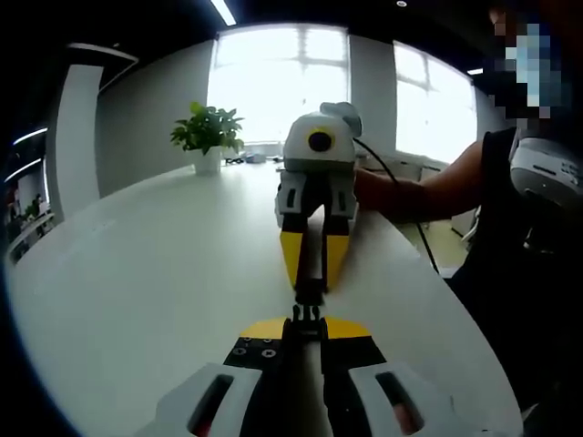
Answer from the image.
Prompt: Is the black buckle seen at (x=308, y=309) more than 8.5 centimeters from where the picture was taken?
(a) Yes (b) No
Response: a

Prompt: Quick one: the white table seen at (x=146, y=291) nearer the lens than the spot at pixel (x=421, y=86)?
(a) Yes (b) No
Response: a

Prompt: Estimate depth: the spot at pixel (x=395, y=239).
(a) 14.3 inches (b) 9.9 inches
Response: b

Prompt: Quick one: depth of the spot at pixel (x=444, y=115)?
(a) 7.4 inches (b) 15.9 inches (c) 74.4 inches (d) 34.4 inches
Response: c

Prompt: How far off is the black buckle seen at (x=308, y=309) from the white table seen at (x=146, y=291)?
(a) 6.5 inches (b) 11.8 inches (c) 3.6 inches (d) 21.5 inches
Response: a

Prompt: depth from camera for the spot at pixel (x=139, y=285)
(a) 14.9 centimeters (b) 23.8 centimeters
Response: a

